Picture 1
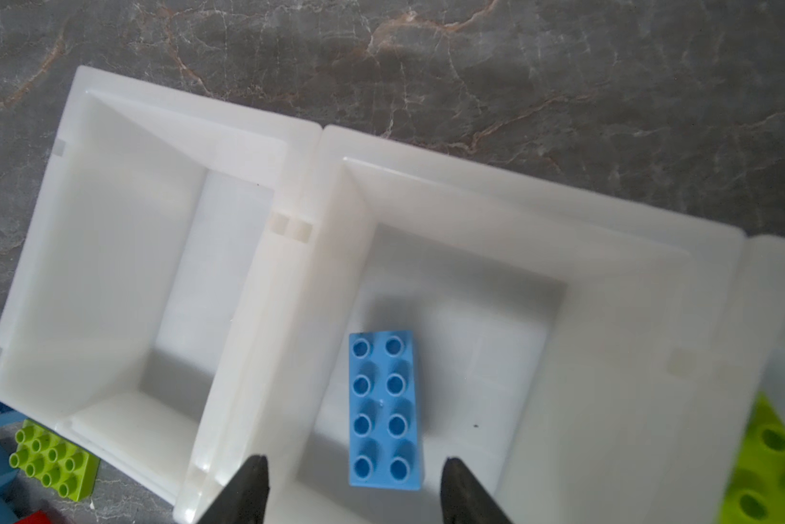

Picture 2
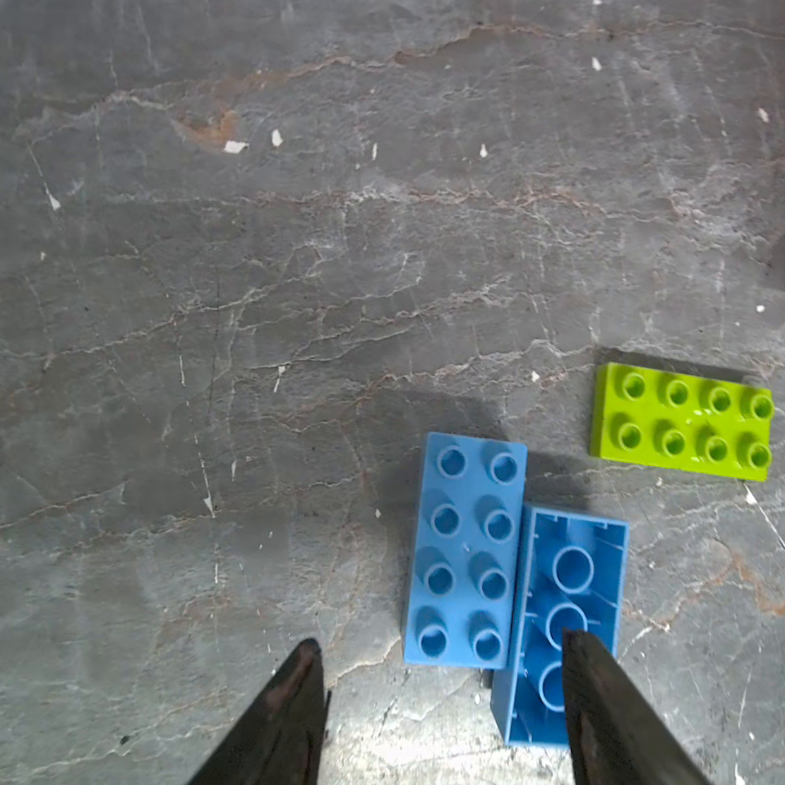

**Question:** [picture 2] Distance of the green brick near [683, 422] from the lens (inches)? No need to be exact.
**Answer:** 7

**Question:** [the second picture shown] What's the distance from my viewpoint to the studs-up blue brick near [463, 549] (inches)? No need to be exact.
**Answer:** 6

